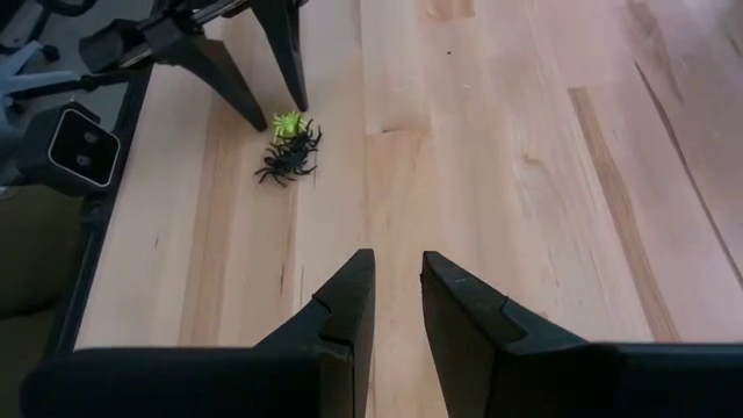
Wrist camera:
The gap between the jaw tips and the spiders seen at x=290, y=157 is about 17 centimetres.
